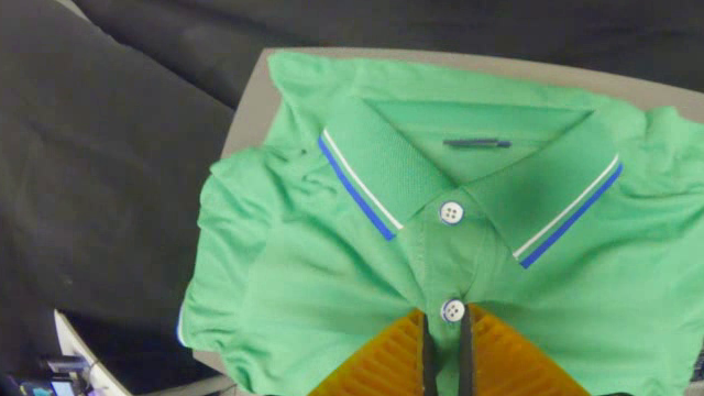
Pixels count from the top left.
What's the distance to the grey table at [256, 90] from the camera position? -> 237 mm or so.
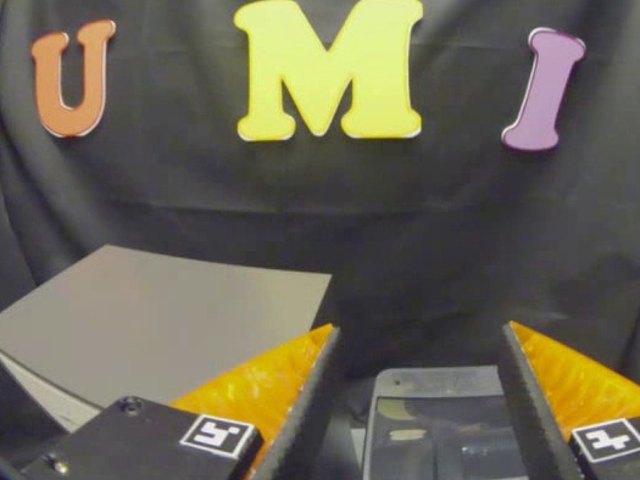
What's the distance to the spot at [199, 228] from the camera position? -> 872 mm or so.
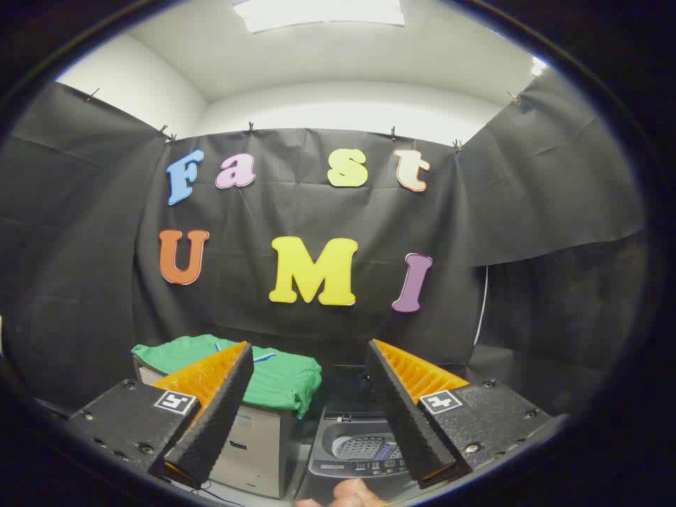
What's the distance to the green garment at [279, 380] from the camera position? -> 391 mm or so.
